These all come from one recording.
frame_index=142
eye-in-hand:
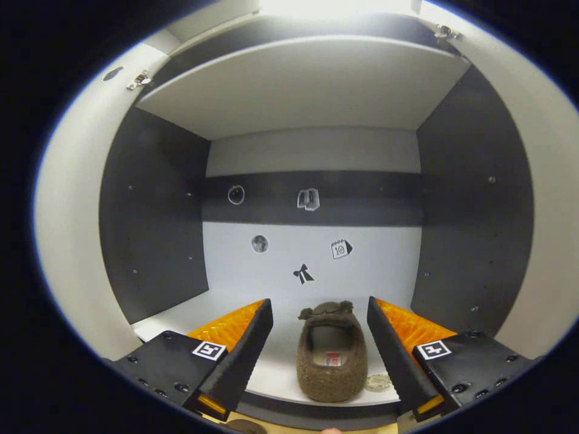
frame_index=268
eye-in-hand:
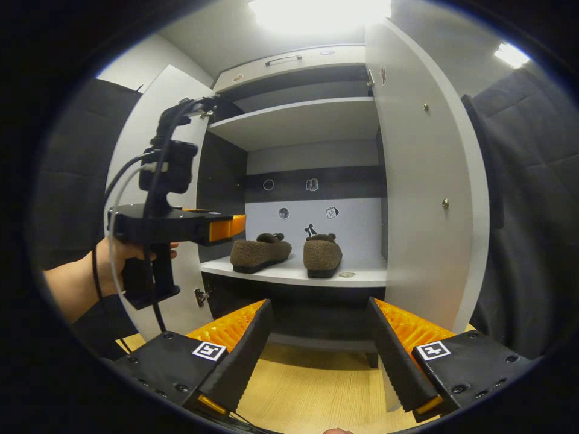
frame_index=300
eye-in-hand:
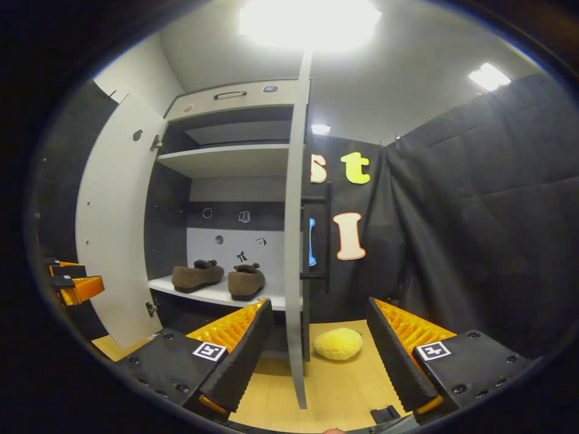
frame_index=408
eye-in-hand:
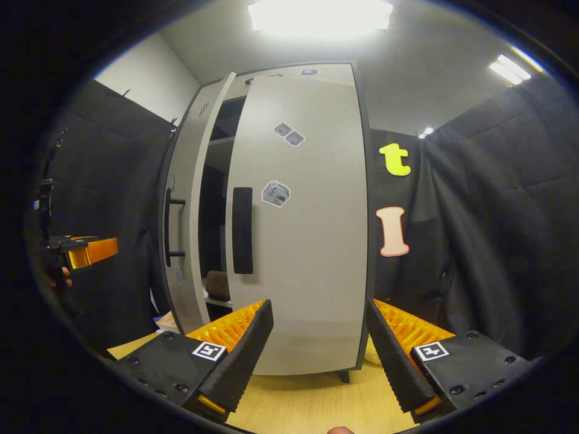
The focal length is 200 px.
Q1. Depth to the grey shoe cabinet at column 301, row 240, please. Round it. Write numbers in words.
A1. Fourteen inches

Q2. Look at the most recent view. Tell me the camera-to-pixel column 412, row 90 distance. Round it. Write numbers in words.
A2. Thirty-six inches

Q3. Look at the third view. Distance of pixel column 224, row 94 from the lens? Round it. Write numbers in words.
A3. Twenty inches

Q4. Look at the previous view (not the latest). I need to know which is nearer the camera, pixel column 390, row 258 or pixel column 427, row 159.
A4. Pixel column 427, row 159

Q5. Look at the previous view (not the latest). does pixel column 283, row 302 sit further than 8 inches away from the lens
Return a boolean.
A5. True

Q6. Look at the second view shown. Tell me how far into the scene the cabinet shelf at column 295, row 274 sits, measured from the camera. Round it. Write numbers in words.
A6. Seventeen inches

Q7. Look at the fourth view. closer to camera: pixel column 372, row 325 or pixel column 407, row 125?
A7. Pixel column 372, row 325

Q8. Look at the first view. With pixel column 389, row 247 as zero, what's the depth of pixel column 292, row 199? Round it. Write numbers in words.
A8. Two inches

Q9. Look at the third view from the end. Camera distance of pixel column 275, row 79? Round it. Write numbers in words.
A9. Eighteen inches

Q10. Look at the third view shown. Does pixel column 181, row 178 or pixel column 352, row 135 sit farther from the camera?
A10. Pixel column 352, row 135

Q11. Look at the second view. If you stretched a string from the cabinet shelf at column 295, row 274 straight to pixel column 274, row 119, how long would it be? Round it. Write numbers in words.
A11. Nineteen inches

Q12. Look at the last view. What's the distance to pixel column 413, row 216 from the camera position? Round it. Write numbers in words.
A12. Thirty-eight inches

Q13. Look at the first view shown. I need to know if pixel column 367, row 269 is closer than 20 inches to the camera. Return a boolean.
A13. True

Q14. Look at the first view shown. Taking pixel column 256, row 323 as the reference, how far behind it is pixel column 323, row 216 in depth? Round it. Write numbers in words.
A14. Eleven inches

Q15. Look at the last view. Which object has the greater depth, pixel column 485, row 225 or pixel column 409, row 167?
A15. Pixel column 409, row 167

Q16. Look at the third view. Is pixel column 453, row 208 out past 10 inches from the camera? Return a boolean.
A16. True

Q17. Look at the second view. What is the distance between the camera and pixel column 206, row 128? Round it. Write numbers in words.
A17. Twenty inches

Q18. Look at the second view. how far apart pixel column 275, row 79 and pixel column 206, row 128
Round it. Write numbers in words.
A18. Eleven inches

